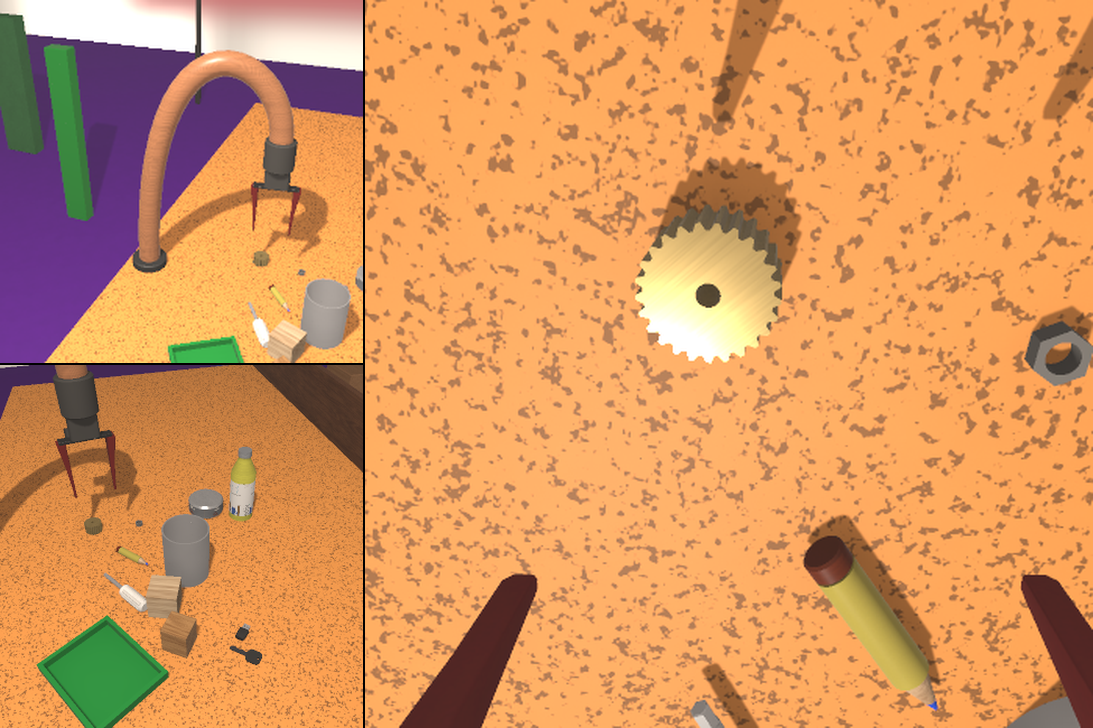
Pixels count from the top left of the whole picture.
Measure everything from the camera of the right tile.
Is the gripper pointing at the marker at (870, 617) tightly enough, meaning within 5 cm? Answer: No.
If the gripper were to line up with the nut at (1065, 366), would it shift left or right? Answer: Right.
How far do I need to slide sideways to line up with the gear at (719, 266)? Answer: Left by 1.5 cm.
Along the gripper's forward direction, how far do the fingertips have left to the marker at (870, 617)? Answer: Approximately 9.9 cm.
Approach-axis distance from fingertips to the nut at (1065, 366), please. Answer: Approximately 10.6 cm.
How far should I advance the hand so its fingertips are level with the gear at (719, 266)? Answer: Approximately 8.7 cm.
